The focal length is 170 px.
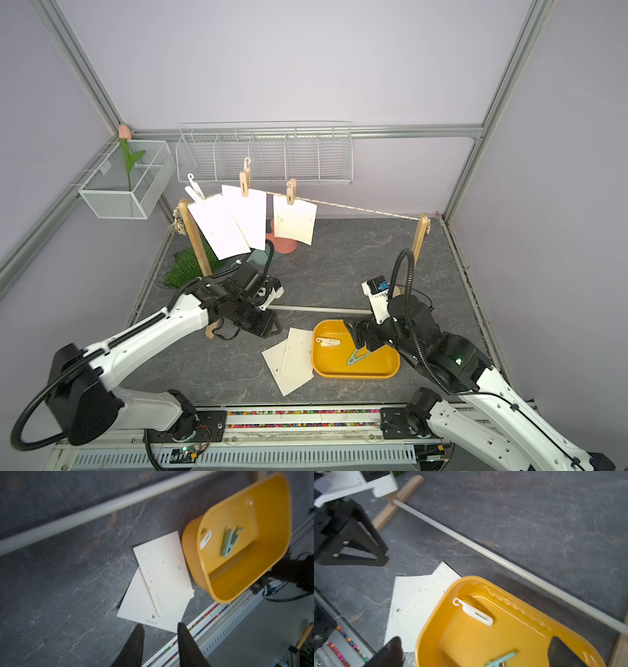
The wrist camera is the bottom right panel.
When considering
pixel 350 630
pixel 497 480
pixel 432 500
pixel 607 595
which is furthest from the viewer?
pixel 432 500

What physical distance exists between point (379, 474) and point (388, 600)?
0.891 ft

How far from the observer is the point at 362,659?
1.203ft

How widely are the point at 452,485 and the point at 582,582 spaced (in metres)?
0.394

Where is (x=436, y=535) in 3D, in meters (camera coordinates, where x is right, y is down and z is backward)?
(-0.087, -0.081, -0.430)

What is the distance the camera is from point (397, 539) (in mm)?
456

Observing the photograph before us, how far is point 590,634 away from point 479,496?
1.181 ft

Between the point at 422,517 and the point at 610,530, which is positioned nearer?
the point at 610,530

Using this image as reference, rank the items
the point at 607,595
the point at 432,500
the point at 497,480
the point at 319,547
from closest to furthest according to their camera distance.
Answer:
the point at 319,547 → the point at 607,595 → the point at 497,480 → the point at 432,500

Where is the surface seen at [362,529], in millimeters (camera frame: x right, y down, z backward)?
(-141, -49, -222)

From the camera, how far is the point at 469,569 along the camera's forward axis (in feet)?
1.236

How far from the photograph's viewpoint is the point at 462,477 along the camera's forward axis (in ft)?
1.583

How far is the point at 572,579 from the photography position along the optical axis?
0.320 meters

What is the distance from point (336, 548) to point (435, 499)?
1.074 feet

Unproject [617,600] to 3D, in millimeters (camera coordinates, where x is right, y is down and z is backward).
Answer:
(247, 49, -292)

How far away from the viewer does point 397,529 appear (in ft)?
1.542

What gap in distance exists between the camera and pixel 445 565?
391 mm

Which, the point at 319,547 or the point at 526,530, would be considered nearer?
the point at 319,547

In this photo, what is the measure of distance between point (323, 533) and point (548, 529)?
1.241 feet

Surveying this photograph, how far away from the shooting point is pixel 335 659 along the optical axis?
1.238 ft

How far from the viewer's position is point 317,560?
0.199m

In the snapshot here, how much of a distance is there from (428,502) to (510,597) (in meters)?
0.354

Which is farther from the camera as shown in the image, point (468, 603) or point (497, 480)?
point (497, 480)
